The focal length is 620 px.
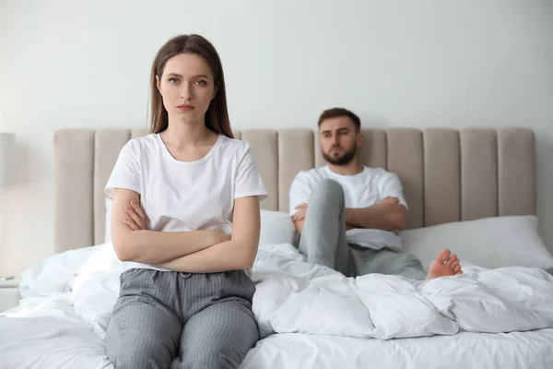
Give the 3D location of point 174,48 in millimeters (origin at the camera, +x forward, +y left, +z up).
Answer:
(1674, 274, 366)

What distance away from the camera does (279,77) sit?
318 centimetres

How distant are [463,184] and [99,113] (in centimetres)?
185

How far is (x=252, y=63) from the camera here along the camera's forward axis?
10.4ft

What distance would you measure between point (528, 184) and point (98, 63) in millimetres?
2222

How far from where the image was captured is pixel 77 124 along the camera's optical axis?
313 cm

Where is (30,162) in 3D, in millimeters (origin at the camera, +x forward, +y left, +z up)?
(3117, 1232, 109)

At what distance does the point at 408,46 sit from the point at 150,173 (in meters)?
1.95

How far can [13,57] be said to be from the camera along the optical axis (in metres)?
3.12

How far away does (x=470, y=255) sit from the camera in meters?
2.71

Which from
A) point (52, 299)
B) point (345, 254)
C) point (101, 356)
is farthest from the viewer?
point (345, 254)

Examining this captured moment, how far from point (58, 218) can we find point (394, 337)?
1964 mm

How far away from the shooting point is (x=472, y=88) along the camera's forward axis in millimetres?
3211

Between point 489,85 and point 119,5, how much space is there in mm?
1940

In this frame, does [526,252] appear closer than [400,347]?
No

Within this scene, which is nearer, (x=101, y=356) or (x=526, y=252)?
(x=101, y=356)

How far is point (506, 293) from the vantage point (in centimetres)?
169

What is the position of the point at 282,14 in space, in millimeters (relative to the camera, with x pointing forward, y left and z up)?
(3168, -31, 867)

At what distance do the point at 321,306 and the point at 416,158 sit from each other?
163 centimetres

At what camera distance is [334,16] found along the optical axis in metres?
3.17

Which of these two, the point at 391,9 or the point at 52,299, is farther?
the point at 391,9

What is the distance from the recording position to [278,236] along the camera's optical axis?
8.52 ft

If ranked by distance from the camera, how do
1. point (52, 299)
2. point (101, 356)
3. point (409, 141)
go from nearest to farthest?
1. point (101, 356)
2. point (52, 299)
3. point (409, 141)
